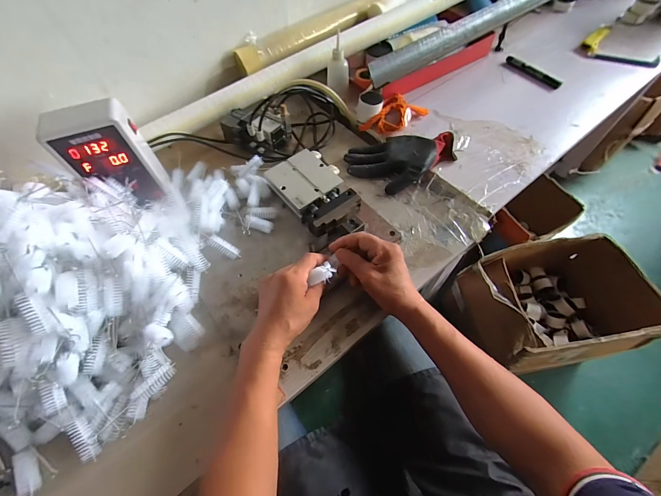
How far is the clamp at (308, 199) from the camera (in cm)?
52.3
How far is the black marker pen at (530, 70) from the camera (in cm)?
70.1
